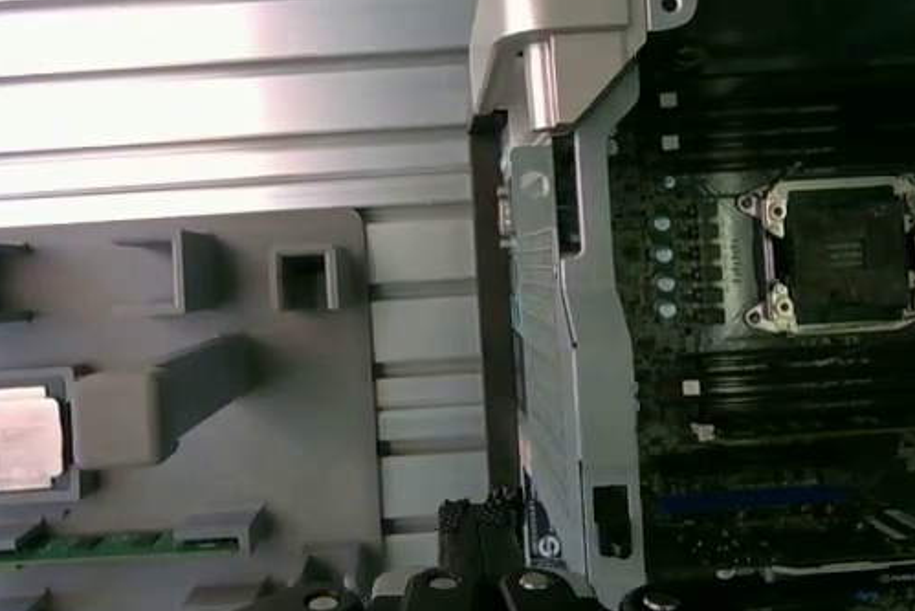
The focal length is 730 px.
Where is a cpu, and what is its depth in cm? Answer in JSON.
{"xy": [19, 441], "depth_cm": 34.8}
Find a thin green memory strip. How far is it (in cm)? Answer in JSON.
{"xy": [107, 547], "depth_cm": 34.4}
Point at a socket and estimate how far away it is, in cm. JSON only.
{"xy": [848, 255], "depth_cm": 35.2}
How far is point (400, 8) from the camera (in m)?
0.375
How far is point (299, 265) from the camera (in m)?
0.343
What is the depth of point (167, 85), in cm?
37.5
